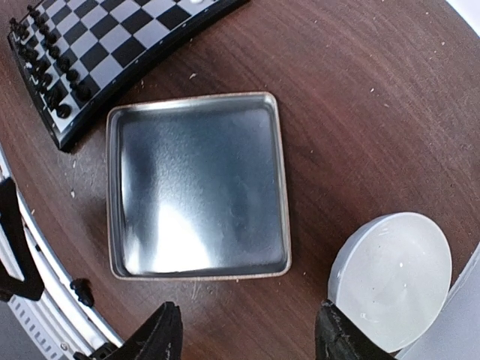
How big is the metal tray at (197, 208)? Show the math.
Physical span ~ 17.1 cm
Opposite edges: (190, 98), (201, 279)
Apparent span = sqrt((201 - 190)**2 + (279 - 98)**2) = 181 px
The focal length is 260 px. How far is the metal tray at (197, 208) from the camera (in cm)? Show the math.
Distance from the camera = focal length * physical span / apparent span = 260 * 17.1 / 181 = 24.6 cm
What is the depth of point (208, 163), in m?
0.235
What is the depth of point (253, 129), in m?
0.239
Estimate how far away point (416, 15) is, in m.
0.269
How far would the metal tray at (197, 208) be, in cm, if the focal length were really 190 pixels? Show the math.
Distance from the camera = focal length * physical span / apparent span = 190 * 17.1 / 181 = 18.0 cm
